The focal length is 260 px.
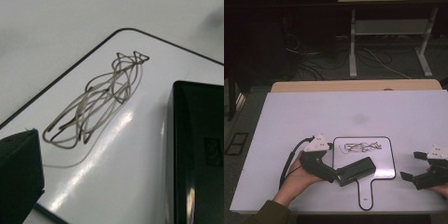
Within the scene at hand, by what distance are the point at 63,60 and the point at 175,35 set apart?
0.423 ft

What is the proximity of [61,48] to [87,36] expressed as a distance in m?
0.033

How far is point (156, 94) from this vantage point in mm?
220

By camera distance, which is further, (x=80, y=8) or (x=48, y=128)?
(x=80, y=8)

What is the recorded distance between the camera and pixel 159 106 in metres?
0.211

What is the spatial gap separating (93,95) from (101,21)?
0.125 meters

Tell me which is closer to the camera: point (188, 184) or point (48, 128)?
point (188, 184)

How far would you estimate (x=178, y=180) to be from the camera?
13.4 cm

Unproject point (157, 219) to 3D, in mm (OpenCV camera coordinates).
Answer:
(28, 66, 150)

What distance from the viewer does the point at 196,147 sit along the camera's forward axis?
0.148 metres

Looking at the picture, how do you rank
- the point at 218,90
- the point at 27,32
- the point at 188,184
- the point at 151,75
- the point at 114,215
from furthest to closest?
the point at 27,32 → the point at 151,75 → the point at 218,90 → the point at 114,215 → the point at 188,184

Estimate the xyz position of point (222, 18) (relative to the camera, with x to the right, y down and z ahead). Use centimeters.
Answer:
(14.4, -12.3, 32.1)

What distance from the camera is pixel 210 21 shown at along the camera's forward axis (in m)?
0.314

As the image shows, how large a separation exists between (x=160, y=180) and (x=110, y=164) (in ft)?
0.115

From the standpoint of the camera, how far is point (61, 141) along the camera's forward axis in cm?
18.8

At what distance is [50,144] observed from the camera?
0.186m

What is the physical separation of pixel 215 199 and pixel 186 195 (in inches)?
0.61

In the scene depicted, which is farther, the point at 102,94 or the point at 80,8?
the point at 80,8

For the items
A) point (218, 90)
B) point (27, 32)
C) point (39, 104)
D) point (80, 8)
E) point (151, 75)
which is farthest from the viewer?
point (80, 8)

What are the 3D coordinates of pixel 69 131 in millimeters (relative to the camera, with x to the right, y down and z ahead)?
(-31, 15, 193)

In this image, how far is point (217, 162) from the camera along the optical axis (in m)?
0.141

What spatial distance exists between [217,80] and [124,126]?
0.349ft

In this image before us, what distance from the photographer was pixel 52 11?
1.036 ft
